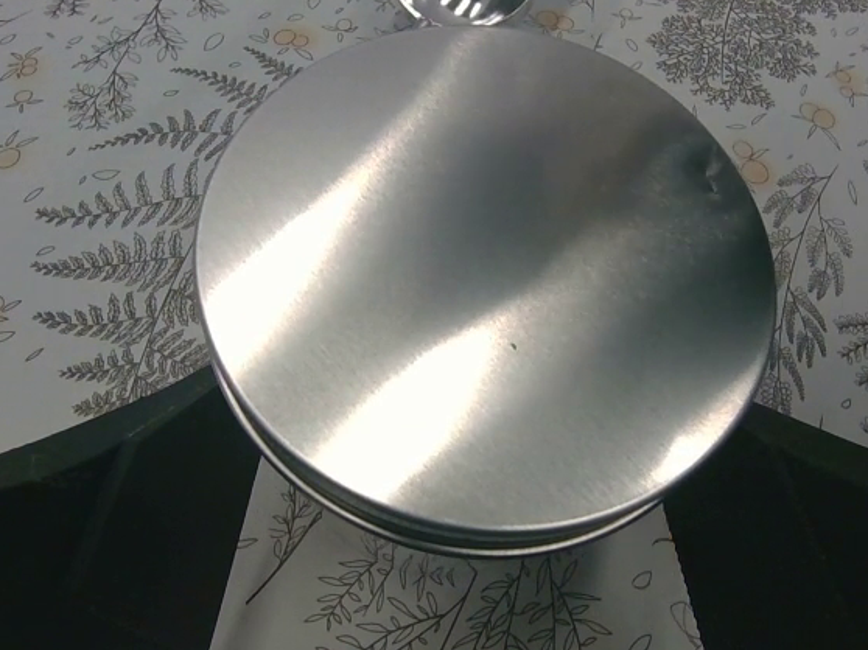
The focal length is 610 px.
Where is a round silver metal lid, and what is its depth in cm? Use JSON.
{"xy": [486, 269], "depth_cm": 8.3}
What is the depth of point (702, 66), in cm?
25.5
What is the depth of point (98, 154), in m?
0.20
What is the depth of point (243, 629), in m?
0.15
